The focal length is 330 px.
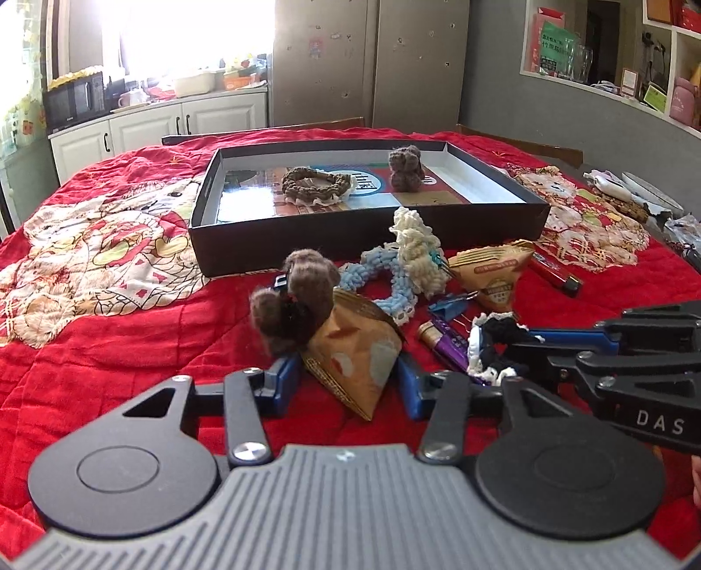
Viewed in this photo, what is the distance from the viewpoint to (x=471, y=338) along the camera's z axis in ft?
0.491

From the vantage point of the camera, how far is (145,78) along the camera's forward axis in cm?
140.0

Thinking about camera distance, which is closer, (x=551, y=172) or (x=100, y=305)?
(x=100, y=305)

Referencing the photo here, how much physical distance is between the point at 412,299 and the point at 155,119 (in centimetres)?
178.7

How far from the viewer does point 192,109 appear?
1399 millimetres

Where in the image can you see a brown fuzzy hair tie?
[298,302]

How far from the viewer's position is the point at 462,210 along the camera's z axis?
0.245 metres

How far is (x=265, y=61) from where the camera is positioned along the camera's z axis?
4.961 feet

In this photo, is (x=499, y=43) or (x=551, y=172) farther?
(x=499, y=43)

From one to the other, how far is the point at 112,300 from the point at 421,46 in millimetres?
1543

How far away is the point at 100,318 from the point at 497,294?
0.875ft

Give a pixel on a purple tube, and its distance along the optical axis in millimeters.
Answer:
[446,346], 170 millimeters

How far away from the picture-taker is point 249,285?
216 mm

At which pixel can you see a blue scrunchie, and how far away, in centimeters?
(386, 280), 22.2 centimeters

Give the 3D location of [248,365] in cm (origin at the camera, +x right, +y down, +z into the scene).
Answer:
(-5.2, 4.6, 16.3)

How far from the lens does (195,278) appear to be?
0.221m

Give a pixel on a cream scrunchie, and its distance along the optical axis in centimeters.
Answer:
[416,250], 19.5 centimeters

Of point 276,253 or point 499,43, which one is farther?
point 499,43

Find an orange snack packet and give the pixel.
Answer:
[355, 359]

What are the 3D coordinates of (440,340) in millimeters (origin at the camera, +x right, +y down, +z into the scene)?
(51, 34, 174)

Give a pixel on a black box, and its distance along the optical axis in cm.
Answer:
[350, 250], 24.1 cm

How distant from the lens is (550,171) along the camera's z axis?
495 millimetres

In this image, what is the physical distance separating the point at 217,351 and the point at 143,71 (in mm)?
2277
